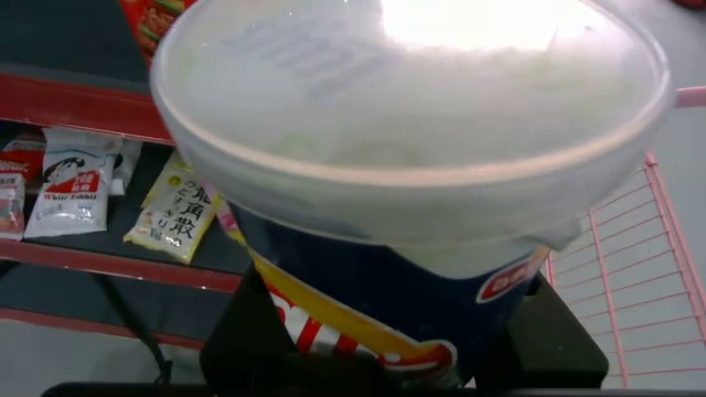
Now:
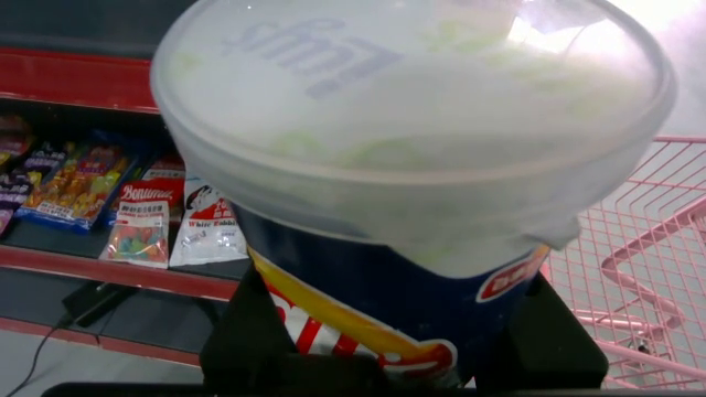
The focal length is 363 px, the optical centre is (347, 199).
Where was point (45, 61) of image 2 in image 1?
out of view
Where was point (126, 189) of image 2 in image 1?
out of view
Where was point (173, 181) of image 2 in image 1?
[33, 153]
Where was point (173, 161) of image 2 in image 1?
[38, 133]
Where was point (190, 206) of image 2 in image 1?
[47, 180]
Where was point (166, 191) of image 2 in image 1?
[21, 163]
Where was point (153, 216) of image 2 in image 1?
[6, 189]
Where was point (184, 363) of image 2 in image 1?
[76, 328]
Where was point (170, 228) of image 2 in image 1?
[26, 201]
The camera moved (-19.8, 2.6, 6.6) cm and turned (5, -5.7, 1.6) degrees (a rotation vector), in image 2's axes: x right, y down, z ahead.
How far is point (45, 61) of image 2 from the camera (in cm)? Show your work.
In image 1: out of view, so can't triangulate
Estimated depth ≈ 28.8 cm
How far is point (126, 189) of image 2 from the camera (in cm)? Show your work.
In image 1: out of view, so can't triangulate
Estimated depth ≈ 68.3 cm
